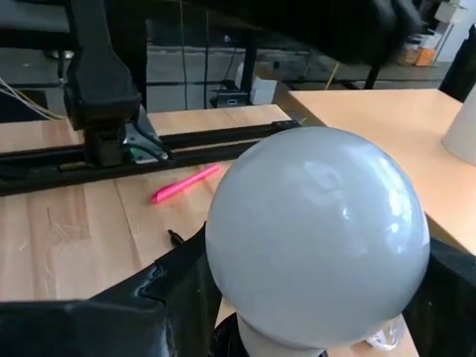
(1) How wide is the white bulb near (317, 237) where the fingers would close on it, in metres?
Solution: Maybe 0.053 metres.
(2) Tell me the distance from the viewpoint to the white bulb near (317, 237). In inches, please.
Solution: Depth: 2.7 inches.
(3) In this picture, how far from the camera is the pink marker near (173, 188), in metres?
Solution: It's roughly 0.435 metres from the lens.
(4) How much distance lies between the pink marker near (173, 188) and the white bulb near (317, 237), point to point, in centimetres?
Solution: That's roughly 39.4 centimetres.
